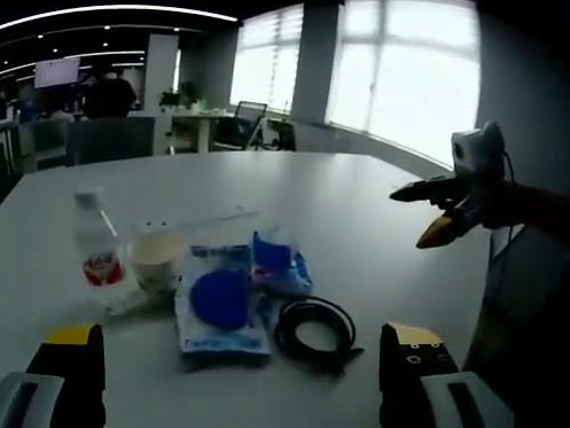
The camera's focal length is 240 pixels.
The camera is separated from pixel (426, 139) by 2.010 meters.
The distance from the camera to pixel (63, 224) comes out to 0.391 meters.
The depth of pixel (192, 157) is 0.954 meters.
Pixel (63, 224) and pixel (346, 209) sit about 0.764 meters from each other.
